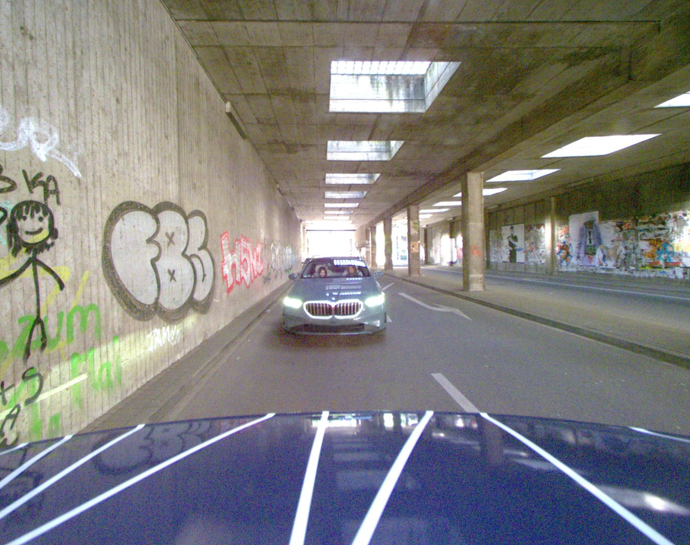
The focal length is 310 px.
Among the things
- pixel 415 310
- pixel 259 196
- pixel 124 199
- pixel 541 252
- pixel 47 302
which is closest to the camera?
pixel 47 302

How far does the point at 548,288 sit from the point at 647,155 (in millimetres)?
5780

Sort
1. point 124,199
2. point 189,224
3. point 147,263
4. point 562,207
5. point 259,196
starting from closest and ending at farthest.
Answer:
point 124,199 → point 147,263 → point 189,224 → point 259,196 → point 562,207

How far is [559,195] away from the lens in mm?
17662

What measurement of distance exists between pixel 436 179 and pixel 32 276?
533 inches

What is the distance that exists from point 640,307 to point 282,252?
13.3m

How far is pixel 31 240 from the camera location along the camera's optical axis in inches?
82.6

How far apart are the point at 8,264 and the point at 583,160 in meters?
15.2

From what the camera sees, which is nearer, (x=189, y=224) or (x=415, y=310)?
(x=189, y=224)

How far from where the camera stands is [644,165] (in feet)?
43.0

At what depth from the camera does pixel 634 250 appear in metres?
14.0

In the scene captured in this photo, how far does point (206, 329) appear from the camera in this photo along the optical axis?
17.8 feet

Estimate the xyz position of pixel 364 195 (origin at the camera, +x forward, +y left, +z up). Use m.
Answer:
(17.87, -1.06, 4.54)

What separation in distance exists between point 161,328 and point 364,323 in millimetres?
2937

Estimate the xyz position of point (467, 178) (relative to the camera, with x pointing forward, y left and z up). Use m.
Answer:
(10.63, -4.12, 3.24)

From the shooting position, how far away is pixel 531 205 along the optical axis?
20361mm

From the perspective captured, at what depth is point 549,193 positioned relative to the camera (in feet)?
60.3

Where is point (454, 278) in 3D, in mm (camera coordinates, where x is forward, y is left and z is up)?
(19009, -6455, -309)

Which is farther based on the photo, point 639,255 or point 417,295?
point 639,255

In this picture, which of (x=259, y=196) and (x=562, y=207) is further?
(x=562, y=207)

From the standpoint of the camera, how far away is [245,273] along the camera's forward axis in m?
8.17

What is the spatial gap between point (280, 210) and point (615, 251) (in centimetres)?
1577

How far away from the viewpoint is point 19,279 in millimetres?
2001
